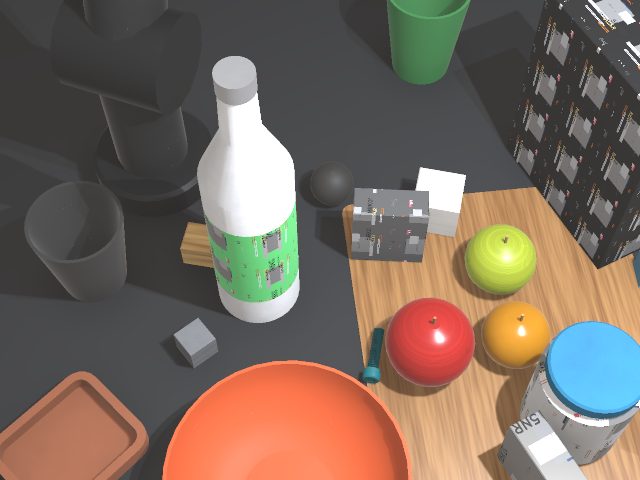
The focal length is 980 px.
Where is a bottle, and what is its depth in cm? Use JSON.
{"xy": [249, 202], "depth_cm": 74.4}
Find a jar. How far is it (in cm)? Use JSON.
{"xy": [586, 387], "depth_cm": 74.7}
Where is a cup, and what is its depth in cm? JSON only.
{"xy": [79, 234], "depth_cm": 92.5}
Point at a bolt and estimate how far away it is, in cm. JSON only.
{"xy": [374, 358], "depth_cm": 87.3}
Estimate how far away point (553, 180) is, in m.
0.944
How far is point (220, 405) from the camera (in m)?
0.822
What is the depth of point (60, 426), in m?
0.851
